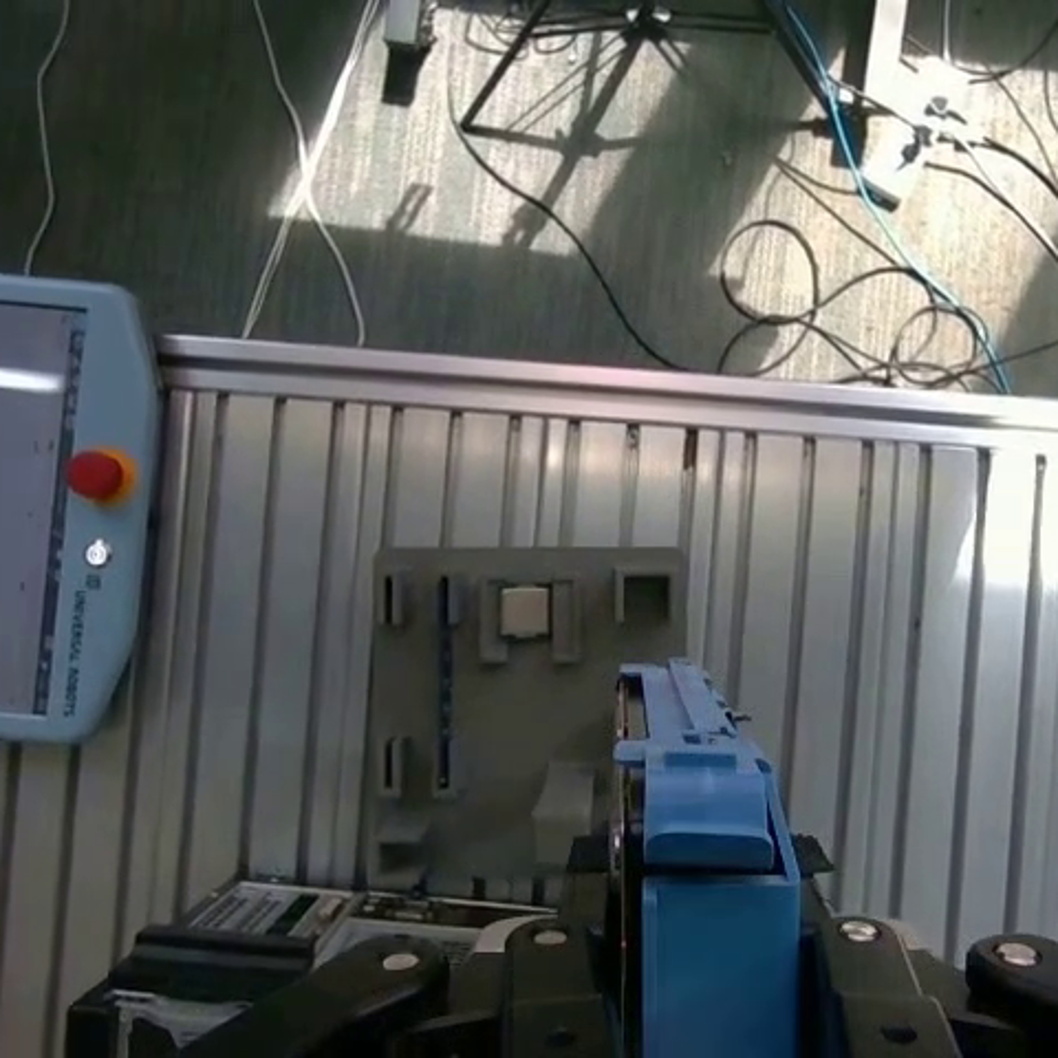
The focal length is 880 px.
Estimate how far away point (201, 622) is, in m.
0.587
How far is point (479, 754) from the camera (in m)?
0.575
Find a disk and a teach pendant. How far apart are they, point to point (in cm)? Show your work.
Disk: pixel (704, 823), depth ≈ 12.2 cm
Teach pendant: pixel (20, 508), depth ≈ 55.6 cm
Gap across the image ≈ 40.7 cm
Depth gap = 55.6 - 12.2 = 43.4 cm
Distance = √(gap across the image² + depth gap²) = √(40.7² + 43.4²) = 59.5 cm
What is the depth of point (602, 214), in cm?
144.7
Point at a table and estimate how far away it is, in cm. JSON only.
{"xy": [990, 664], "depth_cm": 59.3}
